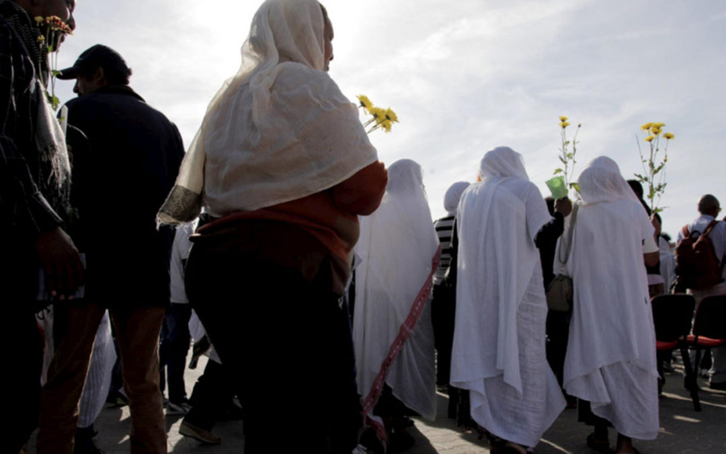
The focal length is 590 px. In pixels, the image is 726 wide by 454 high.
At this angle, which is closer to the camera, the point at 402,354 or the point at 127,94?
the point at 127,94

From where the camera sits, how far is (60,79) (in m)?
3.25

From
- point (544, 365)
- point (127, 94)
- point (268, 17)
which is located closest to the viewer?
point (268, 17)

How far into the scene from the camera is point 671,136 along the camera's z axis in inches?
252

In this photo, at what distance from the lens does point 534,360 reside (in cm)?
396

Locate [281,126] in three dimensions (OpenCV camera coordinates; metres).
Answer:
(-0.25, -0.30, 1.80)

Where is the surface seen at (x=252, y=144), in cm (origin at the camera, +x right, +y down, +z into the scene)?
(-33, -25, 179)

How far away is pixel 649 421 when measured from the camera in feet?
13.4

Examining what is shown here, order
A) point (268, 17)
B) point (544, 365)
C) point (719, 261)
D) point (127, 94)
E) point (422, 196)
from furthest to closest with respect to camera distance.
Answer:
point (719, 261) → point (422, 196) → point (544, 365) → point (127, 94) → point (268, 17)

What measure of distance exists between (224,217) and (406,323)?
306 centimetres

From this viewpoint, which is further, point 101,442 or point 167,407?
point 167,407

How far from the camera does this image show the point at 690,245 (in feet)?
23.7

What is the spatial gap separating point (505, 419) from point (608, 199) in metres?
1.82

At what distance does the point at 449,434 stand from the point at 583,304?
1.55 metres

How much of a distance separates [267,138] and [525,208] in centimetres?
277

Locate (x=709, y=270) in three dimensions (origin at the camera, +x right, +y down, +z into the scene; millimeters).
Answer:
(4146, 523, 7082)

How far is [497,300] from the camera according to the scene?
162 inches

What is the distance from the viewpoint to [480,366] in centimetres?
405

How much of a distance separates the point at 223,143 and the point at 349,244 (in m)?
0.51

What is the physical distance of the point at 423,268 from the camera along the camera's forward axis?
480cm

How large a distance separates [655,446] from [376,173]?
385 cm

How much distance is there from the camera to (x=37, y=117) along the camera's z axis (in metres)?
1.85

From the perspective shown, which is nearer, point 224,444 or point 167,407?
point 224,444
